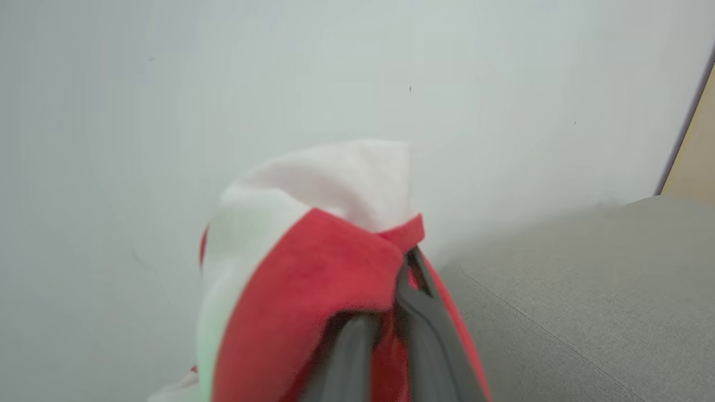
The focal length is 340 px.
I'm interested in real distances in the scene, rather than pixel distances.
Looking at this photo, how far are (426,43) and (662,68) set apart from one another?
96.9 centimetres

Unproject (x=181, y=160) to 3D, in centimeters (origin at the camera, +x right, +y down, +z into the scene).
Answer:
(-22.1, -5.1, 44.4)

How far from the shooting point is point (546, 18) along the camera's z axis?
2.226ft

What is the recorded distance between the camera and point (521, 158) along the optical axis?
807 mm

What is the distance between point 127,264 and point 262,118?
260mm

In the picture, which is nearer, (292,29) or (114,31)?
(114,31)

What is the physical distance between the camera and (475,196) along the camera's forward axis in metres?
0.77

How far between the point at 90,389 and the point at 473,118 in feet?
2.56

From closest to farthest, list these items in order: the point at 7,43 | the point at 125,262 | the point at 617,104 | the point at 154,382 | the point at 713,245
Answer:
the point at 7,43, the point at 125,262, the point at 154,382, the point at 713,245, the point at 617,104

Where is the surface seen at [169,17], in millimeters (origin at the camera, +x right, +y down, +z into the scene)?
(-205, -200, 388)

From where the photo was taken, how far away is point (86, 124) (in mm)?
384

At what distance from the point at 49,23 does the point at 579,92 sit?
3.225 ft

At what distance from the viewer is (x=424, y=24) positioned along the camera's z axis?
54.9cm

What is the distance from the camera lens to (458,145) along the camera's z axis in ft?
2.25

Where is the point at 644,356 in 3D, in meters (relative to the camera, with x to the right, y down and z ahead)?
(0.357, 0.193, 0.385)

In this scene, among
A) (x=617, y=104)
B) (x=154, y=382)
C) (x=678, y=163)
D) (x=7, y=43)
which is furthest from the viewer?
(x=678, y=163)

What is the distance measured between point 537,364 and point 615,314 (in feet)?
0.43

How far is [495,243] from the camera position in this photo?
2.131 ft

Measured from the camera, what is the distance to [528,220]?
921 millimetres

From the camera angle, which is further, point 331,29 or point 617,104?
point 617,104

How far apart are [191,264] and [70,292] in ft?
0.46

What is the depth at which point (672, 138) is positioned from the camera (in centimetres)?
127.1

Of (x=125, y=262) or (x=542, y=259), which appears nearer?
(x=125, y=262)
